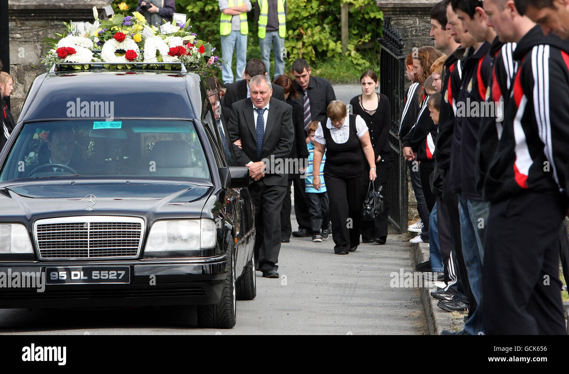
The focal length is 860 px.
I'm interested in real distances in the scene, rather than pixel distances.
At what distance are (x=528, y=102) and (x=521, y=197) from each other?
438 millimetres

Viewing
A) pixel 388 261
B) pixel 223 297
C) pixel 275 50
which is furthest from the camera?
pixel 275 50

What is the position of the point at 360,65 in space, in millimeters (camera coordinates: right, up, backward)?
(2027, 3217, -22922)

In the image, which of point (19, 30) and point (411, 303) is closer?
point (411, 303)

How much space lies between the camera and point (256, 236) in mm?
9828

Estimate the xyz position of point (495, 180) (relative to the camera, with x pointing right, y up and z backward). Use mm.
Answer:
(999, 31, -4094)

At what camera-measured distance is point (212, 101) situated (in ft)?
27.0

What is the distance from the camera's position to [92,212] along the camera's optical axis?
19.7 ft

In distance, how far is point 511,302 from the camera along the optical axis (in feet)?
13.3

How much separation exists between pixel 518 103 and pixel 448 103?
1846 millimetres

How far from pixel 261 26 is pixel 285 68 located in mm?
5367

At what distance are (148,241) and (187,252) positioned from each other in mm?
284

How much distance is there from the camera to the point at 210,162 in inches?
275

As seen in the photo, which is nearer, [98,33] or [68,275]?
[68,275]

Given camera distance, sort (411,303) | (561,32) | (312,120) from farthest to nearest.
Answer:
1. (312,120)
2. (411,303)
3. (561,32)

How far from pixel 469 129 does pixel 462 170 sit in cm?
25

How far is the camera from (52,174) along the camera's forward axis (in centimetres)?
686

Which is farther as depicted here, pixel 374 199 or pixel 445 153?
pixel 374 199

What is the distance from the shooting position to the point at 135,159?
6.91 m

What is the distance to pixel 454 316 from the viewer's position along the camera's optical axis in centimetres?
643

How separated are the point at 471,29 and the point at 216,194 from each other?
242cm

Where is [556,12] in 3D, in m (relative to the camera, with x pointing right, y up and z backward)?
(1.15, 0.74, -3.67)

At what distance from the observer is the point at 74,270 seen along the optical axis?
5.95 meters
